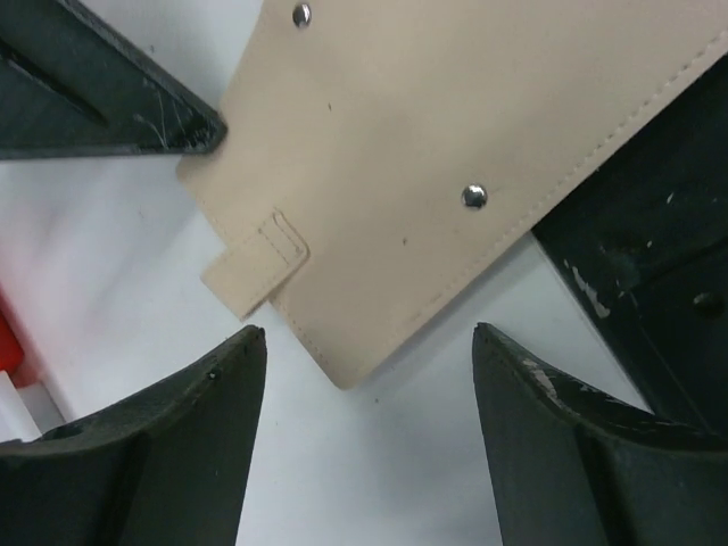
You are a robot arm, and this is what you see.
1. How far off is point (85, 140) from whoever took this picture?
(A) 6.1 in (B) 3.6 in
(A) 6.1 in
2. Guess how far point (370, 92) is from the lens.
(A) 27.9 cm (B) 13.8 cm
(B) 13.8 cm
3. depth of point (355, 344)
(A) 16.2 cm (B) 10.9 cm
(A) 16.2 cm
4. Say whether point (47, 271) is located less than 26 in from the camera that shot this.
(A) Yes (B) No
(A) Yes
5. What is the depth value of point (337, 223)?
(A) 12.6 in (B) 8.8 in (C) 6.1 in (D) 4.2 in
(C) 6.1 in
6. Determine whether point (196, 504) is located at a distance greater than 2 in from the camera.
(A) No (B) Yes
(B) Yes
